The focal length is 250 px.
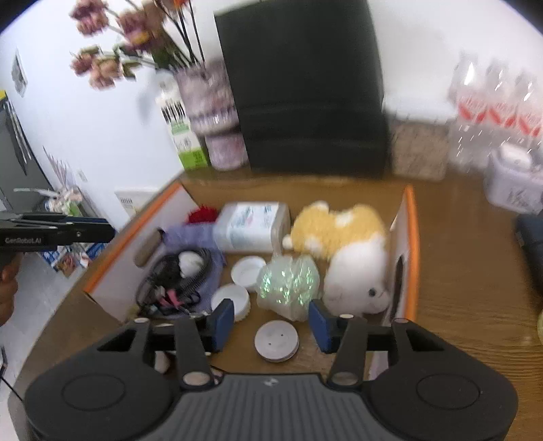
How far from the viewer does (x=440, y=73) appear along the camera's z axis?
0.922 ft

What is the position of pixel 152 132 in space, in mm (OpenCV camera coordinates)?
(-397, -373, 712)

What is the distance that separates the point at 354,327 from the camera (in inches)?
3.40

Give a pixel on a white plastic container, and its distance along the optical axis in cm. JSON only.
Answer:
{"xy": [253, 226], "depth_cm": 29.5}

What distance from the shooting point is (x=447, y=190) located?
325mm

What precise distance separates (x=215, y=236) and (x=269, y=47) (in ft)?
0.990

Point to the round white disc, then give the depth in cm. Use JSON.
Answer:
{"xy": [277, 341], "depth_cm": 22.0}

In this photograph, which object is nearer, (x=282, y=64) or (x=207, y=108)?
(x=282, y=64)

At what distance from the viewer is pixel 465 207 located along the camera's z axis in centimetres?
29.2

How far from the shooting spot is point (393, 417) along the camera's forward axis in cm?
4.0

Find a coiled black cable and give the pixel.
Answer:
(180, 275)

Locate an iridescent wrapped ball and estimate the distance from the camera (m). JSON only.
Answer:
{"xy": [288, 282], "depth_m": 0.223}

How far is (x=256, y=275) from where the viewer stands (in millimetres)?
275

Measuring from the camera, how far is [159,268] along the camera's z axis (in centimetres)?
30.9

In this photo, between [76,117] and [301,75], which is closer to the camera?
[301,75]

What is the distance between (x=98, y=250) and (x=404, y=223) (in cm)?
171.7

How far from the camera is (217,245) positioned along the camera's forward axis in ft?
1.049

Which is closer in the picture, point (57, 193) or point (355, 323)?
point (355, 323)

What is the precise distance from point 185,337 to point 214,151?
0.501 meters

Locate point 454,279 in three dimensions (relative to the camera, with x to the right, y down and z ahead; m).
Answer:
(0.201, 0.038, 0.224)

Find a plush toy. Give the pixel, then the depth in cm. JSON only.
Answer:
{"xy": [350, 254], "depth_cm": 22.3}

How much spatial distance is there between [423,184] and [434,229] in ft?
0.356
